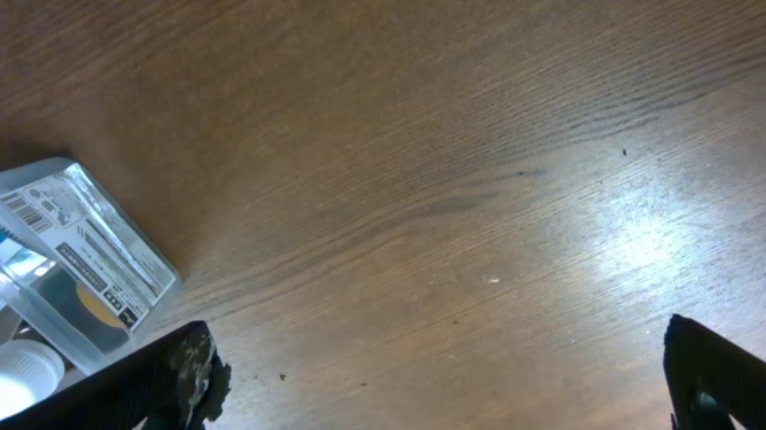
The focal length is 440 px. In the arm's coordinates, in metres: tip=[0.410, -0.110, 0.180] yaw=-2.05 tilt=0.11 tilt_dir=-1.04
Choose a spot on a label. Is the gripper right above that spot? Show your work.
Label: at (59, 204)
Where the gripper would land: (406, 144)
Gap right in the picture ≈ -0.186 m
Gap up in the picture ≈ -0.020 m
Picture right, in the arm's axes = (cos(yaw), sin(yaw)) = (cos(-2.05), sin(-2.05)) = (-0.461, -0.887)
Picture up, in the arm's axes = (-sin(yaw), cos(yaw)) = (0.887, -0.461)
Move = gap right × picture right + gap up × picture up = -0.186 × (-0.461, -0.887) + (-0.020) × (0.887, -0.461) = (0.068, 0.174) m
Target = tip + move = (0.410, -0.110) + (0.068, 0.174) = (0.478, 0.064) m
Distance to move = √(0.068² + 0.174²) = 0.187 m
Lined up (within 0.02 m)? 0.187 ≥ 0.02, so no
